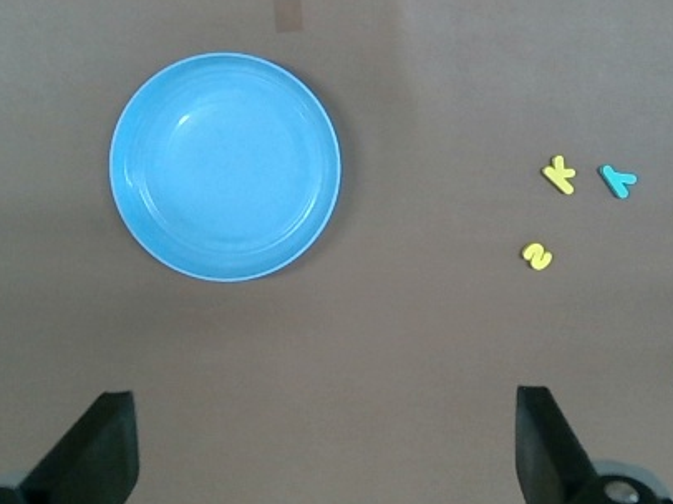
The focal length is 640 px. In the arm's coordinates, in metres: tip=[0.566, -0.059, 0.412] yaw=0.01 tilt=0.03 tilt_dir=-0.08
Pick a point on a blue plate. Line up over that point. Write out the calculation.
Blue plate: at (226, 168)
Where the gripper would land: (346, 185)
Offset right in the picture ≈ -0.107 m
Offset up in the picture ≈ 0.019 m
Picture right, in the arm's axes = (cos(yaw), sin(yaw)) = (cos(0.01), sin(0.01)) = (1.000, 0.010)
Picture up, in the arm's axes = (-sin(yaw), cos(yaw)) = (-0.010, 1.000)
Move = offset right · picture right + offset up · picture up = -0.107 · (1.000, 0.010) + 0.019 · (-0.010, 1.000) = (-0.107, 0.018) m
New position = tip + move = (0.566, -0.059) + (-0.107, 0.018) = (0.459, -0.041) m
Distance to move = √((-0.107)² + 0.018²) = 0.109 m
Lined up before the move (within 0.02 m)? 0.109 ≥ 0.02, so no
